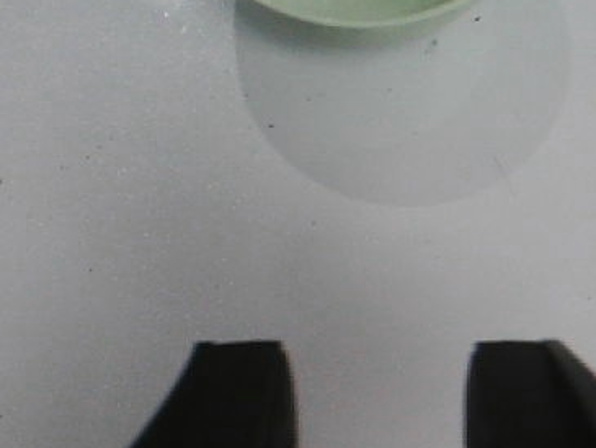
Question: Can you estimate how far the spot at pixel <407, 262> is from the spot at pixel <551, 267> (centimeters)?
Answer: Roughly 5cm

Question: Distance of the spot at pixel <379, 85> from the lens (centimeters)?
Answer: Roughly 32cm

Question: What distance separates the spot at pixel <250, 213> from the camera (centimeters)?
Answer: Roughly 31cm

Question: 17cm — is the spot at pixel <407, 262> closer than that to the camera?
Answer: No

Question: Need depth of the spot at pixel <526, 54> from the camera. Use centimeters.
Answer: Roughly 32cm

